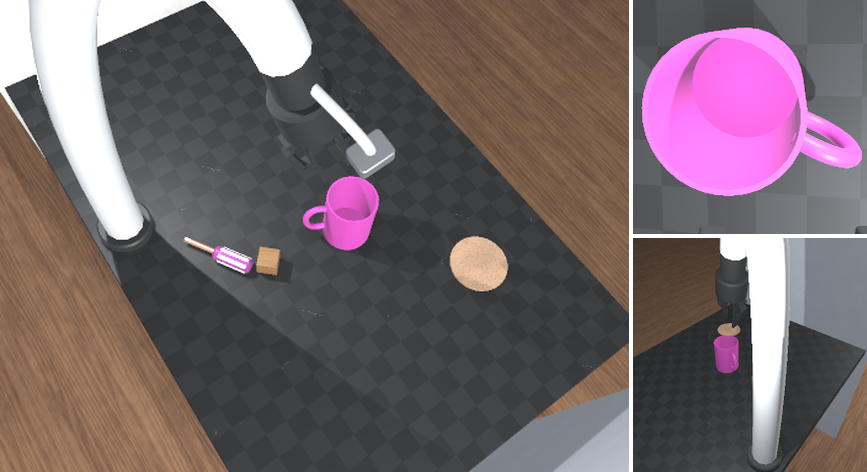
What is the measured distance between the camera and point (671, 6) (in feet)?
1.033

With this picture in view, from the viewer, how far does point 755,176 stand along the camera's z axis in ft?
0.778

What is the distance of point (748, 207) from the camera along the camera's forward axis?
13.45 inches

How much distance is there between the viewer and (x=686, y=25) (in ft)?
1.039
